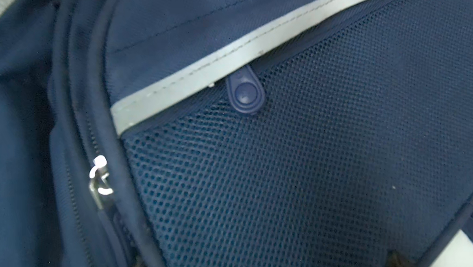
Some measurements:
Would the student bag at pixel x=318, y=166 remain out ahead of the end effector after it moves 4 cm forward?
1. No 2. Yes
1
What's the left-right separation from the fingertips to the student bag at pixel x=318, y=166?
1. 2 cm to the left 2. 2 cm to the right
2
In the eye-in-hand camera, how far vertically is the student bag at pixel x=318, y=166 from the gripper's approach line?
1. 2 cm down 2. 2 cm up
2
